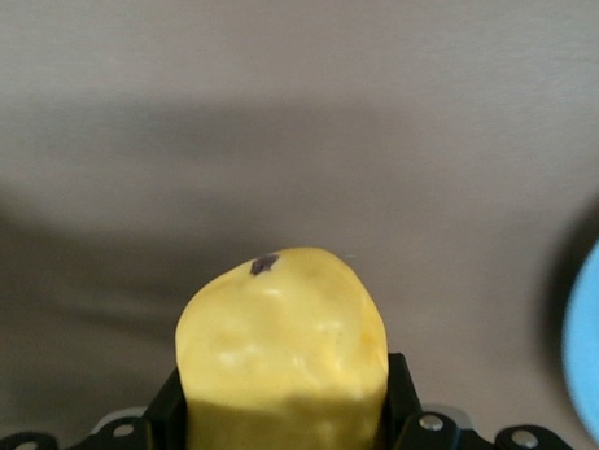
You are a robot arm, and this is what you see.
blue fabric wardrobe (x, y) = Not in frame
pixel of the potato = (281, 381)
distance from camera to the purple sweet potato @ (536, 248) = No purple sweet potato in view
